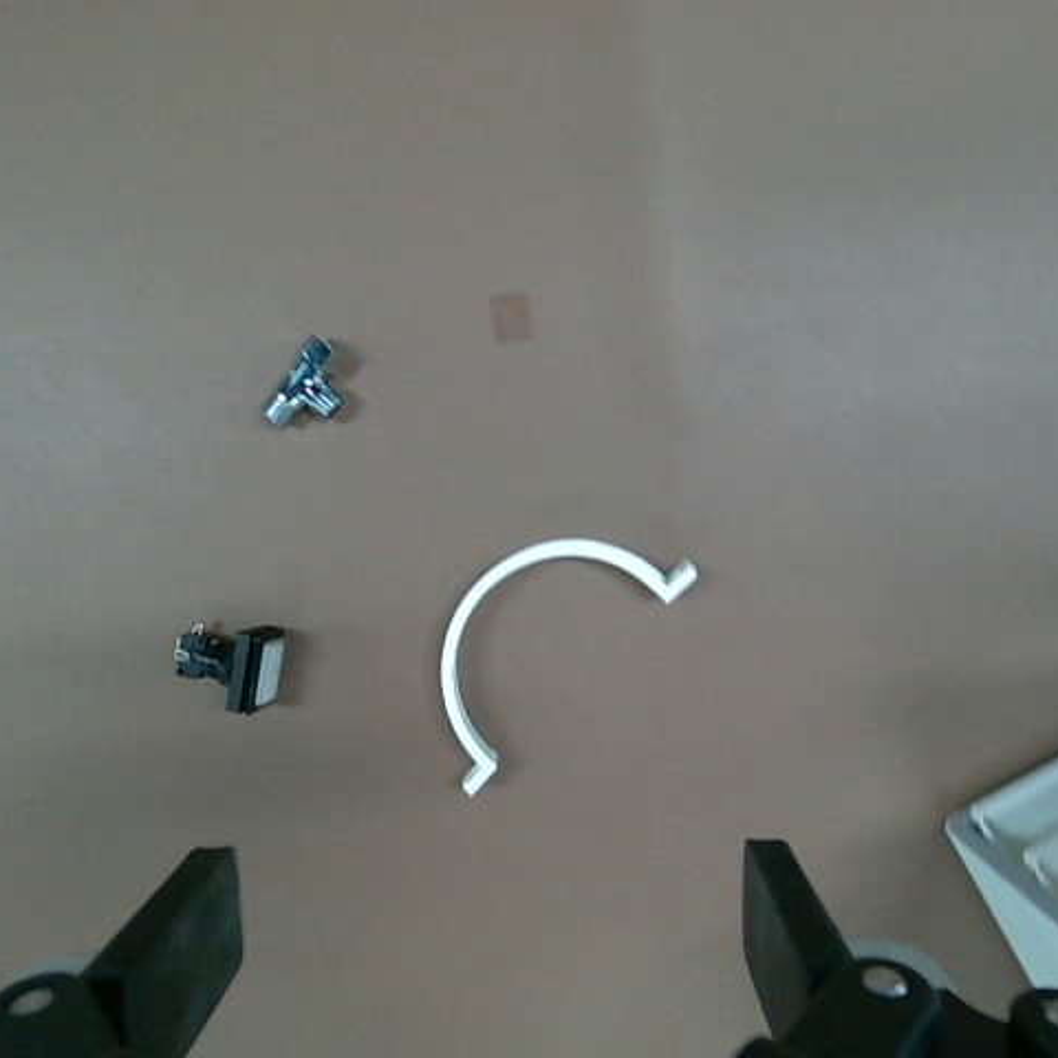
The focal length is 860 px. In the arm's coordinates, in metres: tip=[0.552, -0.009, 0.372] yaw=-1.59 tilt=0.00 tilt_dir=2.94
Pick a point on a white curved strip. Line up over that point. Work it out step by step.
White curved strip: at (666, 585)
Spot straight below the gripper: (534, 583)
Gap right in the picture ≈ 0.081 m
Gap up in the picture ≈ 0.000 m
Picture right, in the arm's axes = (cos(yaw), sin(yaw)) = (cos(-1.59), sin(-1.59)) = (-0.019, -1.000)
Picture up, in the arm's axes = (-sin(yaw), cos(yaw)) = (1.000, -0.019)
Move = gap right × picture right + gap up × picture up = 0.081 × (-0.019, -1.000) + 0.000 × (1.000, -0.019) = (-0.002, -0.081) m
Target = tip + move = (0.552, -0.009) + (-0.002, -0.081) = (0.550, -0.090) m
Length of the move = √((-0.002)² + (-0.081)²) = 0.081 m
Lined up to begin with (within 0.02 m)? 0.081 ≥ 0.02, so no
